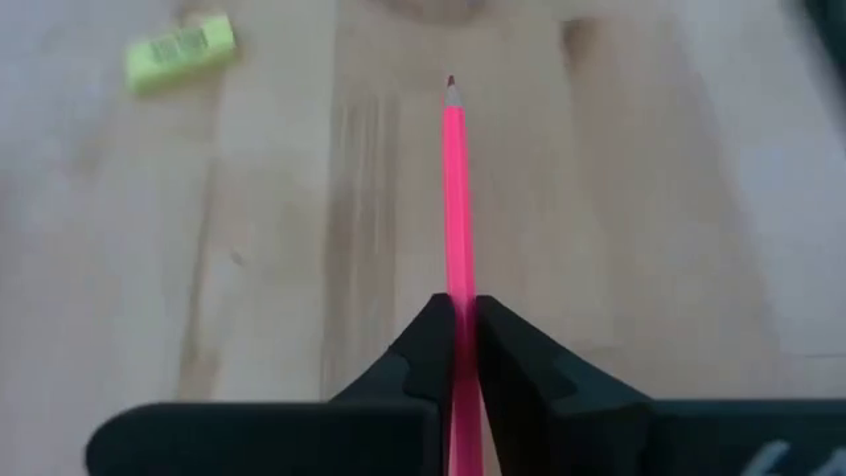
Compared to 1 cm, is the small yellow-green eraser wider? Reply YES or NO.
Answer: YES
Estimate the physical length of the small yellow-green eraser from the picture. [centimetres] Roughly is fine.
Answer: 5 cm, roughly.
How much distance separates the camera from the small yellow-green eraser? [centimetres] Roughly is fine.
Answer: I'd estimate 17 cm.
